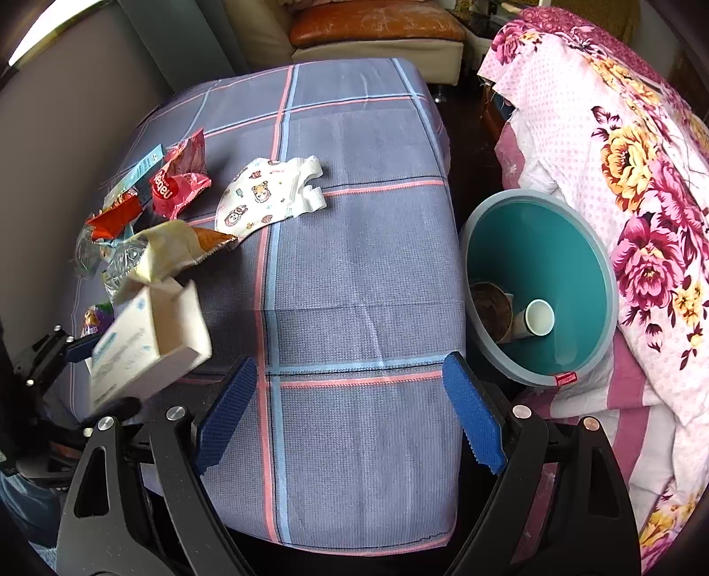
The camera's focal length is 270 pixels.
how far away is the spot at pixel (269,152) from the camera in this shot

Approximately 27.2cm.

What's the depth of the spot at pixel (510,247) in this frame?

Approximately 36.4cm.

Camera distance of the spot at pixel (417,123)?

Approximately 26.0cm.

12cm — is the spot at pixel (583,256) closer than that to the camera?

No.

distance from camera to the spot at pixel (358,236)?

Approximately 22.1cm.

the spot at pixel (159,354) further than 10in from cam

No.

